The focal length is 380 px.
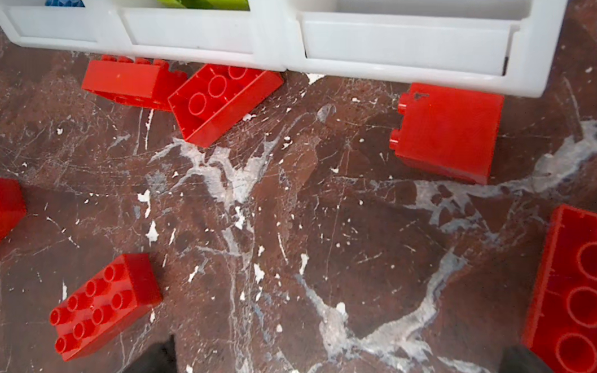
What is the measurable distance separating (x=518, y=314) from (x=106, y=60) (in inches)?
10.62

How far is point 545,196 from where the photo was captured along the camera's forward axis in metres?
0.162

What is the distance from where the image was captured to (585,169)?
0.509 feet

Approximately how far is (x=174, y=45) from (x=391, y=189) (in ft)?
0.479

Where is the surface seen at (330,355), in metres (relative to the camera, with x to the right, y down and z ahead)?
(0.017, 0.078, 0.199)

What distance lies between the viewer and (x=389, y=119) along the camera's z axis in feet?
0.645

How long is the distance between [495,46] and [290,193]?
0.126 metres

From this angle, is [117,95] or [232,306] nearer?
[232,306]

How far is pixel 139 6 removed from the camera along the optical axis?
0.238 meters

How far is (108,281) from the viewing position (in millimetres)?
238

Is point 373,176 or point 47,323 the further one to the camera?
point 47,323

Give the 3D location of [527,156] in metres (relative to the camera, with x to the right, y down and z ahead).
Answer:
(0.105, -0.013, 0.166)

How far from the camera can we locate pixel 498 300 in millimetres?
167

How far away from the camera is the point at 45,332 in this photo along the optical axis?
0.292 m

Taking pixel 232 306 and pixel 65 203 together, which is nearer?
pixel 232 306

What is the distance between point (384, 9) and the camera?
19.9 centimetres

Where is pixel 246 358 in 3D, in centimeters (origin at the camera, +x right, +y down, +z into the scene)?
(-2.6, 8.5, 22.0)

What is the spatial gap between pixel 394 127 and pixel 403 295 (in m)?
0.078

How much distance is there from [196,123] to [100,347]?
0.148 meters

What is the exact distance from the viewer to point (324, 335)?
201 mm

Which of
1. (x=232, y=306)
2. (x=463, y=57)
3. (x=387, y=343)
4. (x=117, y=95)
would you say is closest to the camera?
(x=463, y=57)

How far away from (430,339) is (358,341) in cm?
3.5

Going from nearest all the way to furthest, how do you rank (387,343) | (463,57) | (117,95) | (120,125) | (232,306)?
(463,57) → (387,343) → (232,306) → (117,95) → (120,125)
